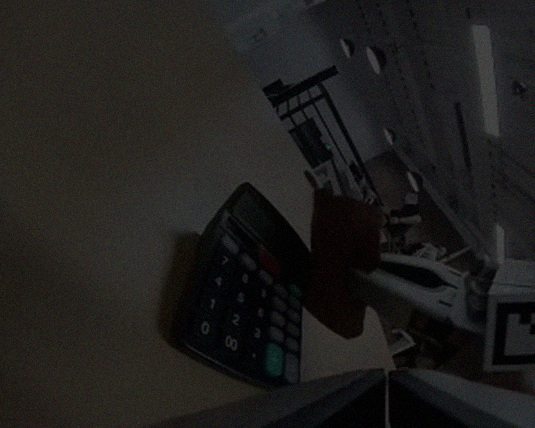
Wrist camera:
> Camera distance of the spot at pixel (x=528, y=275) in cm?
13
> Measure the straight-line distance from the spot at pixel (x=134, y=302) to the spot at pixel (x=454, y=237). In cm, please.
538
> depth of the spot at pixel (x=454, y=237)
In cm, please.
422
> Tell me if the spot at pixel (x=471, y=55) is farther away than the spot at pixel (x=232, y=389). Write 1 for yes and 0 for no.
1
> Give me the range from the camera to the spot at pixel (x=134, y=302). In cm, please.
16
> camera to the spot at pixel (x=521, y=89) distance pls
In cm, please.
151
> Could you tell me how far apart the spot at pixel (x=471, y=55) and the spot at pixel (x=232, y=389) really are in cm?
419
